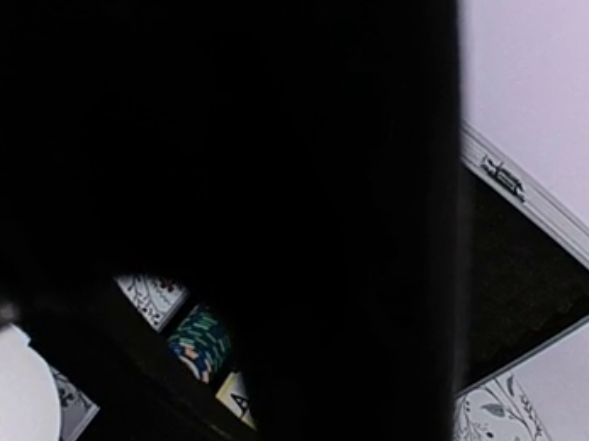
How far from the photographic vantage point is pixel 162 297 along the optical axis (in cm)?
42.8

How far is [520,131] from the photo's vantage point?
555 mm

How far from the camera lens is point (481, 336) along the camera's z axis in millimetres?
371

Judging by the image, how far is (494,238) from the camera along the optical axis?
31.0cm

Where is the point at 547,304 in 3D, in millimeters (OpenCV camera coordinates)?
(153, 52, 327)

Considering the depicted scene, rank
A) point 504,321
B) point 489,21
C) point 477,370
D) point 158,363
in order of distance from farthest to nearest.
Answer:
point 489,21
point 477,370
point 504,321
point 158,363

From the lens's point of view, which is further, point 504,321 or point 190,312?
point 190,312

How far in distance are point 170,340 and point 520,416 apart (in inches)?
14.57

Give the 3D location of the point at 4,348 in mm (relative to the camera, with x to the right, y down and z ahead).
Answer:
(-164, 72, 293)

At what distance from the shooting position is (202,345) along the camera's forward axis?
1.227ft

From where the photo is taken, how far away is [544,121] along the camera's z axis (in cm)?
53.3

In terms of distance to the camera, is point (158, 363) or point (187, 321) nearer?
point (158, 363)

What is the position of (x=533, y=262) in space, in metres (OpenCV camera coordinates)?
(0.136, 0.024, 0.309)

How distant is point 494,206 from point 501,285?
64 mm

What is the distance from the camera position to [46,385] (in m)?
0.28

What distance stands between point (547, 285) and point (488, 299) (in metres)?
0.04

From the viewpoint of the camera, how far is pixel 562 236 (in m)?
0.28

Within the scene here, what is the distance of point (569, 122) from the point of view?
51.1 centimetres

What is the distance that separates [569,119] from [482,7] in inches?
6.49

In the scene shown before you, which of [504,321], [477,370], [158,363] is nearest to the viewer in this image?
[158,363]

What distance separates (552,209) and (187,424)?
0.27 meters
